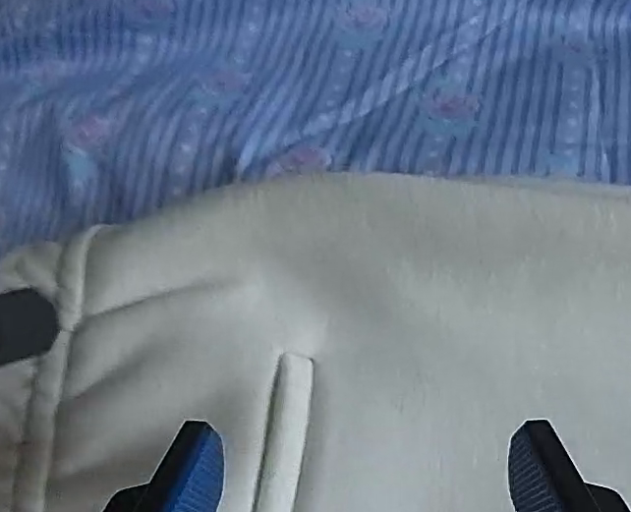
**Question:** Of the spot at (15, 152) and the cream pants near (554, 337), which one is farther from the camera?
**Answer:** Looks like the spot at (15, 152).

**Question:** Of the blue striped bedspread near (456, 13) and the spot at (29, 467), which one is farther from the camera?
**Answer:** Looks like the blue striped bedspread near (456, 13).

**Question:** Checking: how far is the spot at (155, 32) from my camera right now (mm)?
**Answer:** The camera is 276 mm from the spot at (155, 32).

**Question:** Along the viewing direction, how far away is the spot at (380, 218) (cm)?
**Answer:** 18.8 cm.

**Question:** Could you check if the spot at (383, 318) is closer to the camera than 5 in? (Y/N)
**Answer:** N

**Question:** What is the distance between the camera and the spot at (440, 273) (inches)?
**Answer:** About 7.3 in.

